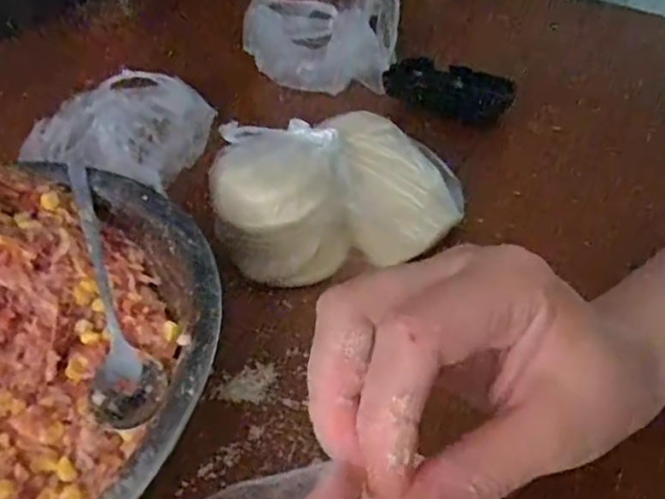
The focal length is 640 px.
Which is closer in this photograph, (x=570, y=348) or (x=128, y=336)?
(x=570, y=348)

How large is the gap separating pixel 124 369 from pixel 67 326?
37mm

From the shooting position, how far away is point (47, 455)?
275 millimetres

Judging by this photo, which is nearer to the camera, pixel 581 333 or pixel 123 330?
pixel 581 333

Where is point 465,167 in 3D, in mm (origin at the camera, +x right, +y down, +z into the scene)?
(124, -76, 589)

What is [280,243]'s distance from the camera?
1.216 ft

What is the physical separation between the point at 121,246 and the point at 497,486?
249mm

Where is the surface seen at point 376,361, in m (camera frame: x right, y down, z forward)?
(0.012, 0.029, 0.168)

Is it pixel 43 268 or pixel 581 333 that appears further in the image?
pixel 43 268

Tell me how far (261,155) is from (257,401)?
14.6 cm

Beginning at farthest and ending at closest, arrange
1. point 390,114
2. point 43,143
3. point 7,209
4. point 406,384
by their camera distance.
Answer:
point 390,114 > point 43,143 > point 7,209 > point 406,384

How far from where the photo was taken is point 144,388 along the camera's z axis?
29.4 centimetres

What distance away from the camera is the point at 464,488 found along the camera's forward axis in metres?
0.17

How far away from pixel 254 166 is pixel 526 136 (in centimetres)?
28.6

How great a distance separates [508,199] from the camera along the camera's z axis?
0.59 metres

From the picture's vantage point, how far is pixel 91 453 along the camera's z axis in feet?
0.90

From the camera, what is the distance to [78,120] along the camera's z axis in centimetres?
51.1

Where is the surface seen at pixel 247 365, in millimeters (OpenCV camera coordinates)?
(-46, 63, 348)

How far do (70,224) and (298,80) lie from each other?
0.30 m

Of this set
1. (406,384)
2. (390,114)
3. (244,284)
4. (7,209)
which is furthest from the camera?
(390,114)

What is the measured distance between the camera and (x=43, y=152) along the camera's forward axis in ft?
1.68

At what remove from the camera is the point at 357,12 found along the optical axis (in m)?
0.57

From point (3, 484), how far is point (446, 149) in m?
0.45
